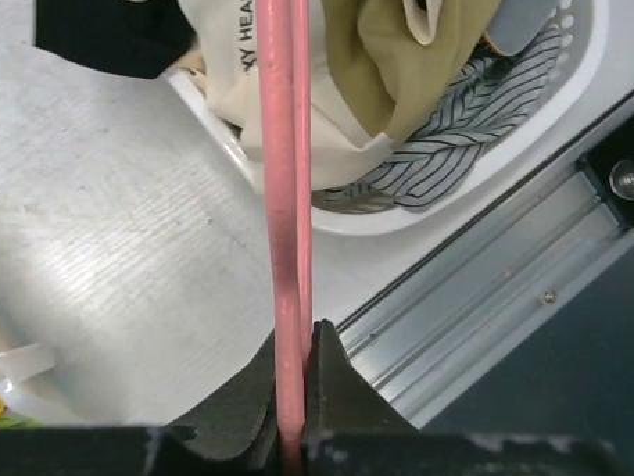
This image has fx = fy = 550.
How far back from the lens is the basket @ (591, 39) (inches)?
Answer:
12.3 inches
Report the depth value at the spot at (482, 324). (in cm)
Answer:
38.2 centimetres
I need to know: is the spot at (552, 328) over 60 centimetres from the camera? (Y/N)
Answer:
N
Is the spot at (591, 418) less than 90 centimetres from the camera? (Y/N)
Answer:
Y
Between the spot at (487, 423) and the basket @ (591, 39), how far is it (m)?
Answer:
0.256 metres
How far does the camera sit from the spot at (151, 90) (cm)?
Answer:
36.5 centimetres
